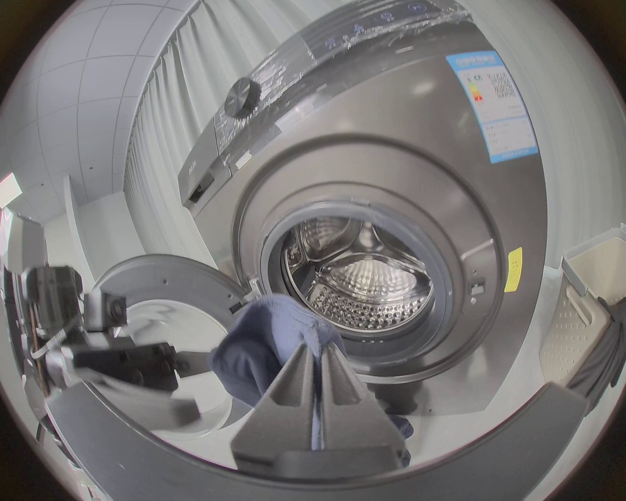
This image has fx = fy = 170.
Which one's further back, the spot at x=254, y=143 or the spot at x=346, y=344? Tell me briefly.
The spot at x=346, y=344.
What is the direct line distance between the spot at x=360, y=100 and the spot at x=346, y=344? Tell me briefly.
My estimate is 415mm.
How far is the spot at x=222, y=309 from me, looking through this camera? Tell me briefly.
Close to 300mm.
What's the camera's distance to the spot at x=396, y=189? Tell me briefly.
Looks like 162mm.
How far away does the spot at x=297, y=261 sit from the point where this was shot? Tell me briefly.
I'd estimate 615mm.
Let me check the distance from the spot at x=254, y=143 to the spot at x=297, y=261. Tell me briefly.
About 458mm apart.
